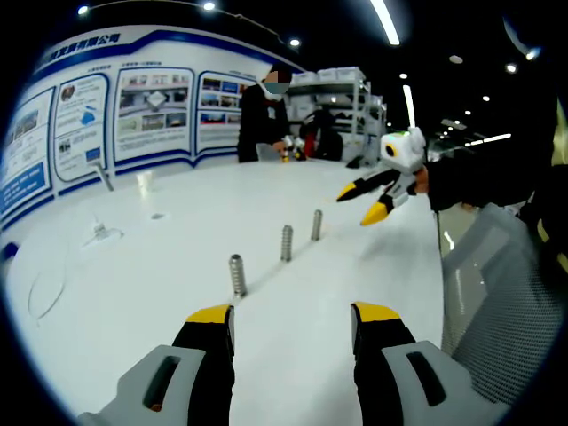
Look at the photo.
closer: the point at column 167, row 240 or the point at column 338, row 297:
point at column 338, row 297
the point at column 196, row 209 depth (from camera) (cm):
45
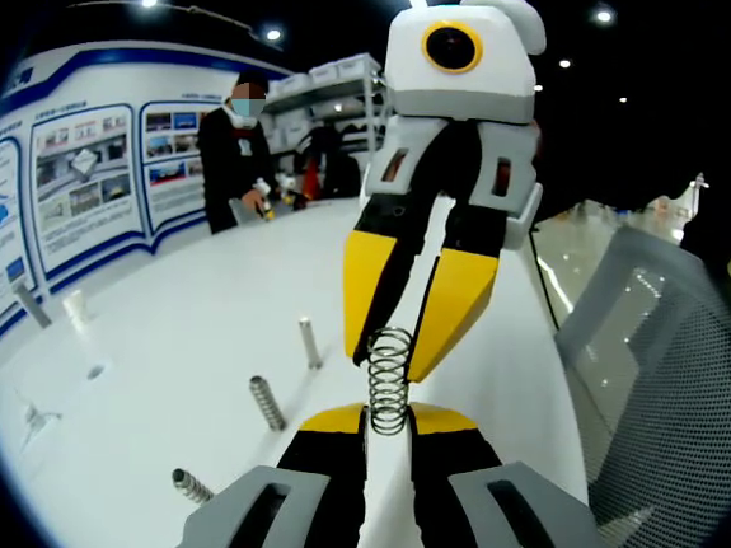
closer: the point at column 528, row 195 or the point at column 416, row 135:
point at column 528, row 195
the point at column 315, row 242 depth (from camera) (cm):
75
